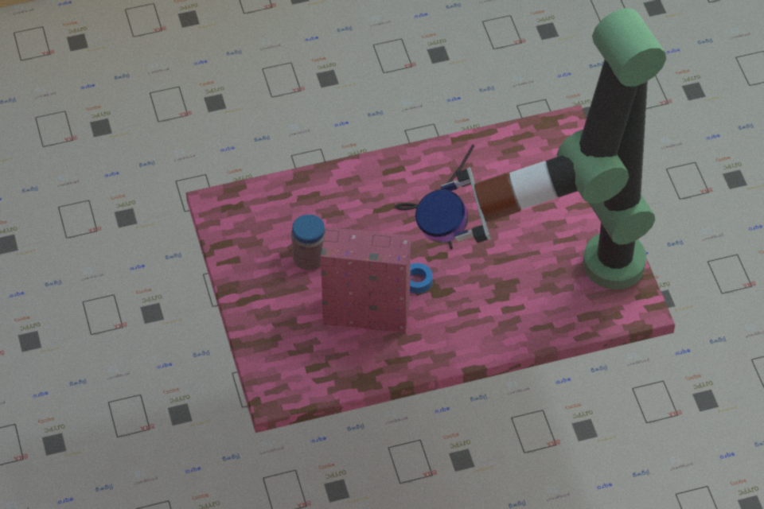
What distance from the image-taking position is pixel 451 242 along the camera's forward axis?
441.1cm

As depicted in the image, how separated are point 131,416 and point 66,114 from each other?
2.792ft

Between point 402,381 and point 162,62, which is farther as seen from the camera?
point 162,62

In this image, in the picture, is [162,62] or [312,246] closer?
[312,246]

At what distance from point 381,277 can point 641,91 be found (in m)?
0.572

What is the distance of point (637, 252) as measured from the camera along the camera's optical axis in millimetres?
4361

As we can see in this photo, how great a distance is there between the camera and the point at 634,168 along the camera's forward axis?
4.103 metres

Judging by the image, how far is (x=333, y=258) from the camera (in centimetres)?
414.5

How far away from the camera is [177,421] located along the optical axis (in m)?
5.108

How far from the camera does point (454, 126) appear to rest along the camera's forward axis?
18.303 feet

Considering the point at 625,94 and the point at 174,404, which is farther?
the point at 174,404

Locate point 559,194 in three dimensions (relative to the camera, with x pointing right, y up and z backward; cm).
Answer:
(29.1, 9.9, -397.9)

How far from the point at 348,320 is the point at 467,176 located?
41.7 cm

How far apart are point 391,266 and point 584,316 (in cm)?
39.9

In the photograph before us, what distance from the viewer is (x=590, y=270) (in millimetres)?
4346

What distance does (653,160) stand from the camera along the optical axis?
5520 millimetres

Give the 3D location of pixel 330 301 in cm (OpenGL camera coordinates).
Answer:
(-9.0, -8.3, -425.1)
